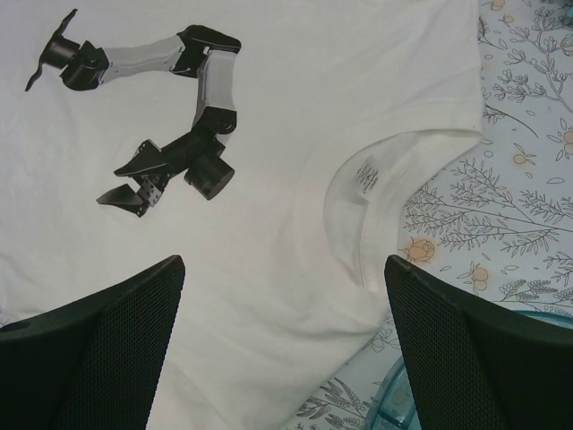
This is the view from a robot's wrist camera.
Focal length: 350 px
Question: What's the depth of the collar at [358, 206] in this frame? Use centimetres. Answer in JSON.
Answer: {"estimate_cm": 28.9}

Question: Does the gap between the lens and the point at [49, 395] exceed 8.9 cm? Answer in JSON.
Answer: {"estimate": false}

Question: Can you tell how far the point at [260, 151] is from the camera? Use centimetres. Answer in JSON.
Answer: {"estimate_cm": 32.2}

Question: Quick one: depth of the point at [301, 21]? Use centimetres. Answer in JSON.
Answer: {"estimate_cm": 35.1}

Question: How far from the camera would you say the point at [354, 201] is? Use centimetres. Answer in JSON.
Answer: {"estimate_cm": 29.1}

Question: What's the distance to the point at [192, 107] from the camera position? Use centimetres. Answer in JSON.
Answer: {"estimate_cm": 35.2}

Question: The point at [491, 28] — depth? Use centimetres. Answer in JSON.
Answer: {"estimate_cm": 30.6}

Question: Find the distance between the point at [443, 393] and the camera. Use centimetres. Answer in JSON.
Answer: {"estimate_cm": 9.3}

